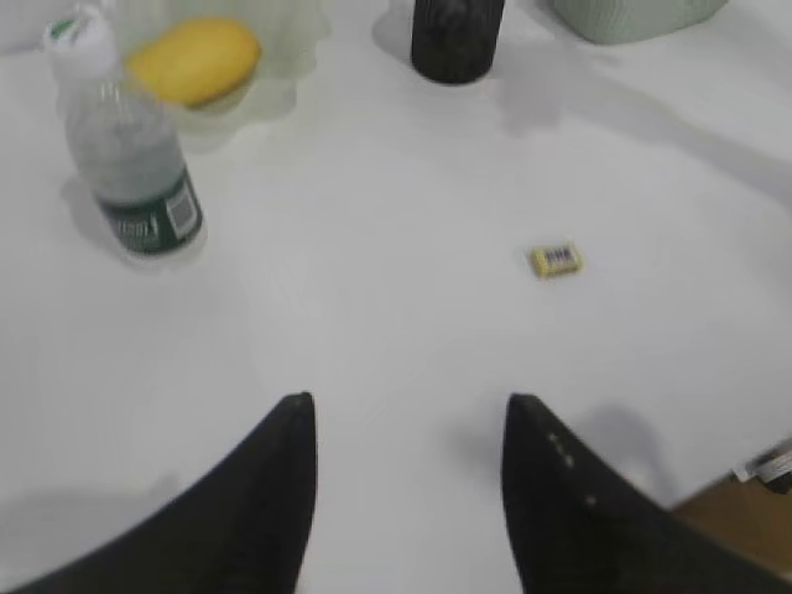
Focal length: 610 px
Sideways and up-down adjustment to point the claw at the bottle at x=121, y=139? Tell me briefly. The move is 156 mm left and 21 mm up.
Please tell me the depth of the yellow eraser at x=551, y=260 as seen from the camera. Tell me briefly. That's 434 mm.
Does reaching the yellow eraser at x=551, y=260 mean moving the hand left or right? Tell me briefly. For the yellow eraser at x=551, y=260, it's right.
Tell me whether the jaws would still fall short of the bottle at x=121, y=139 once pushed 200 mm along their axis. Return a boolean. true
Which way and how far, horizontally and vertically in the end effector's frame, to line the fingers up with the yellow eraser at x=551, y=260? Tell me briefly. You'd move 106 mm right and 73 mm down.
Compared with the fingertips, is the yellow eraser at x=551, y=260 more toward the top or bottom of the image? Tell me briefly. The yellow eraser at x=551, y=260 is closer to the top edge than the fingertips.
